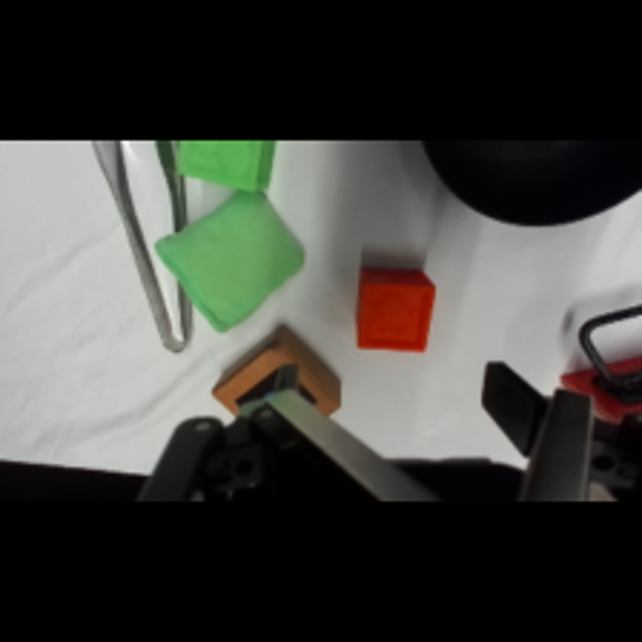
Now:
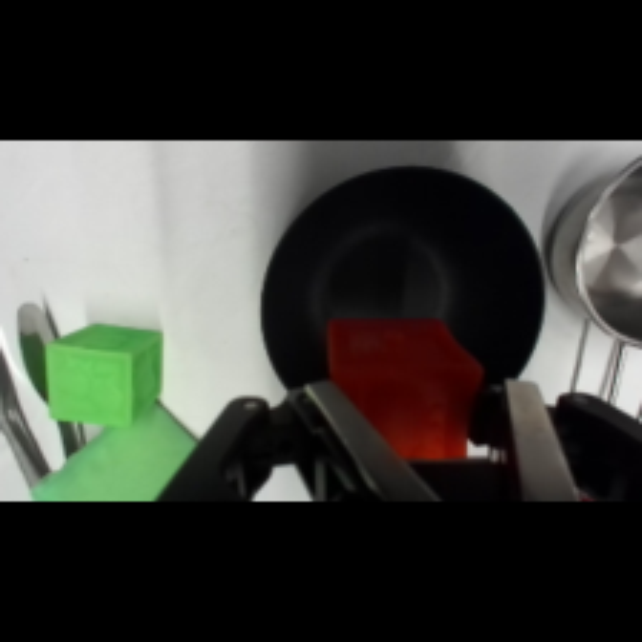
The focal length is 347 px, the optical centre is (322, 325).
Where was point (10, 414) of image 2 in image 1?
[121, 193]
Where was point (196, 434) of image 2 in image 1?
[296, 238]
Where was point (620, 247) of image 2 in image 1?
out of view
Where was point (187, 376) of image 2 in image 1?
[296, 173]
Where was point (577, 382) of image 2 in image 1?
out of view
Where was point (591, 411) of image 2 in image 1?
on the gripper
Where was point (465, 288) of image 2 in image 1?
out of view
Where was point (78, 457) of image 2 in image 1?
[196, 226]
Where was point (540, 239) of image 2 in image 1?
out of view
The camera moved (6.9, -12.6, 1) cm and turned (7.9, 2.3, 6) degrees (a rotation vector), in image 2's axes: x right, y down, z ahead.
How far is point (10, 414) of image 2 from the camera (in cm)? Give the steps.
In image 1: (121, 193)
Lens distortion: small
Corrected for the turn = (121, 193) rotated by (-7.9, -2.3, -6) degrees = (100, 265)
Parallax in y = 265 - 414 = -149 px
Pixels from centre = 265 - 325 = -60 px
Depth = (focal length × move down - pixels from centre × move ahead) / parallax = (347 × (-12.6) - (-60) × 1) / (-149) = (-4372.2 - (-60)) / (-149) = -4312.2 / (-149) = 28.9 cm
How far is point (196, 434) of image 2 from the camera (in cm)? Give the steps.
In image 1: (296, 238)
Lens distortion: small
Corrected for the turn = (296, 238) rotated by (-7.9, -2.3, -6) degrees = (276, 291)
Parallax in y = 291 - 434 = -143 px
Pixels from centre = 291 - 325 = -34 px
Depth = (focal length × move down - pixels from centre × move ahead) / parallax = (347 × (-12.6) - (-34) × 1) / (-143) = (-4372.2 - (-34)) / (-143) = -4338.2 / (-143) = 30.3 cm
